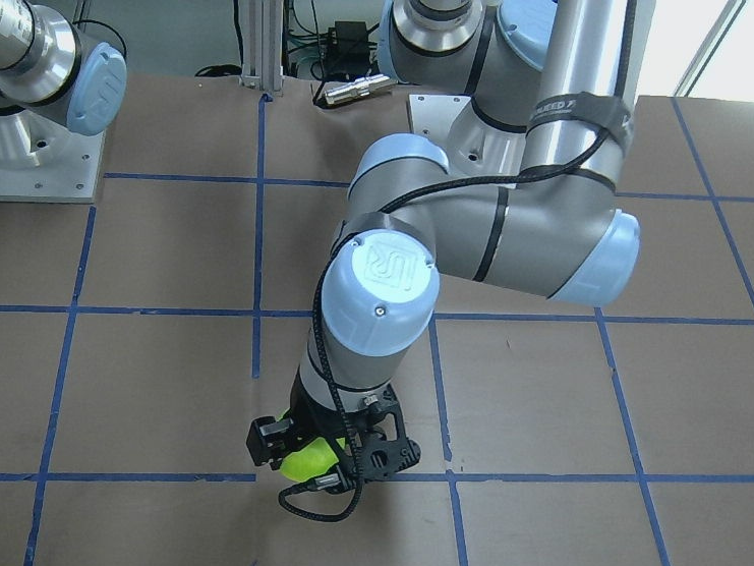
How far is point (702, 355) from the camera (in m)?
0.97
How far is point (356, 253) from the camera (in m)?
0.47
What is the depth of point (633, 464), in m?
0.88
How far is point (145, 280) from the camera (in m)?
0.99
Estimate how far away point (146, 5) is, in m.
2.33
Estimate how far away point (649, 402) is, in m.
0.93
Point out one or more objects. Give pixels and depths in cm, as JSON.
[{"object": "silver cable connector", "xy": [368, 87], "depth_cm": 118.4}, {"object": "black power adapter", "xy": [352, 53], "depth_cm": 221.7}, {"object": "aluminium frame post", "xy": [261, 20], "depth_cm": 109.2}]
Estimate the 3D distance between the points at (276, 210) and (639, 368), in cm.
55.6
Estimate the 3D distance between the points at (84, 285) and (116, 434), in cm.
23.7
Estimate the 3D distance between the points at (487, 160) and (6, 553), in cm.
85.0
